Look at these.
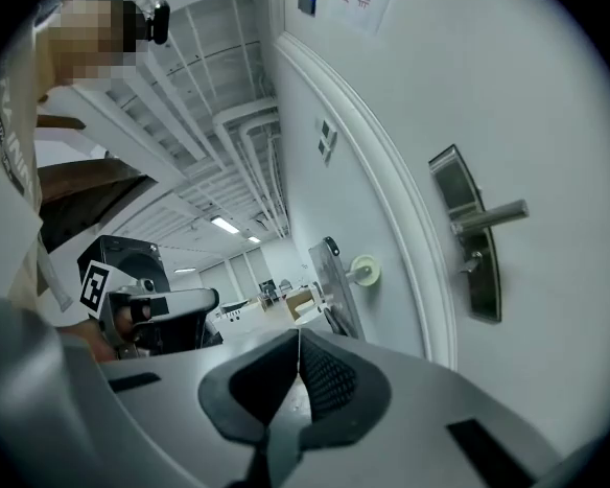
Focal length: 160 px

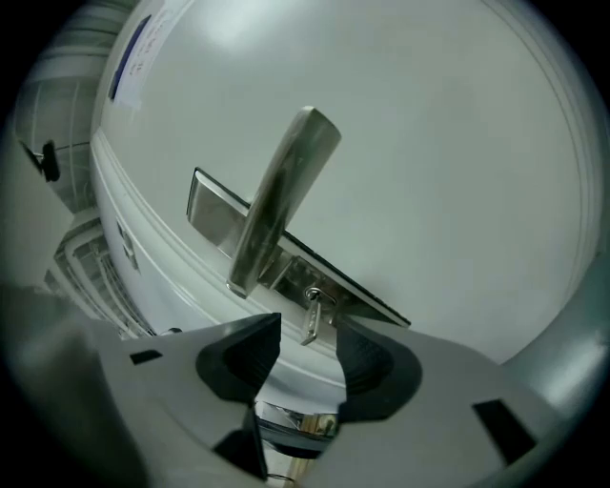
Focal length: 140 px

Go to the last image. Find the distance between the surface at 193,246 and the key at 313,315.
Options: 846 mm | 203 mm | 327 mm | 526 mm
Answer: 203 mm
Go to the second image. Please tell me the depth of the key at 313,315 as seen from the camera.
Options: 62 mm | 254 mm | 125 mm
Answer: 125 mm
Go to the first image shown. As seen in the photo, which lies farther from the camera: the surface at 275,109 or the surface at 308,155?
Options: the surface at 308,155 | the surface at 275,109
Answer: the surface at 275,109
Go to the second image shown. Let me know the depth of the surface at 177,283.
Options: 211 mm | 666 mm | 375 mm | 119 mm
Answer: 211 mm
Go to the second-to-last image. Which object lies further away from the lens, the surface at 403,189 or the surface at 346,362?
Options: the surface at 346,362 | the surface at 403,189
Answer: the surface at 403,189
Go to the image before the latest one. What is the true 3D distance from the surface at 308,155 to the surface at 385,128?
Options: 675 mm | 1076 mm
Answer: 675 mm
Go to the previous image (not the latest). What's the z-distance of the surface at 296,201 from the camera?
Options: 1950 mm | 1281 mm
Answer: 1950 mm
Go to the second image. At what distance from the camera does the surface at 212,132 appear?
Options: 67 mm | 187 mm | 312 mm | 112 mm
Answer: 112 mm
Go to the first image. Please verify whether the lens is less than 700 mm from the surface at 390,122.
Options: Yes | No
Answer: Yes
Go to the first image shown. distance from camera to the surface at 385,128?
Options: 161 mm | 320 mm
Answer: 320 mm
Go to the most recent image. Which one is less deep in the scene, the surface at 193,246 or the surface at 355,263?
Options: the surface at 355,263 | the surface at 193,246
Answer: the surface at 355,263
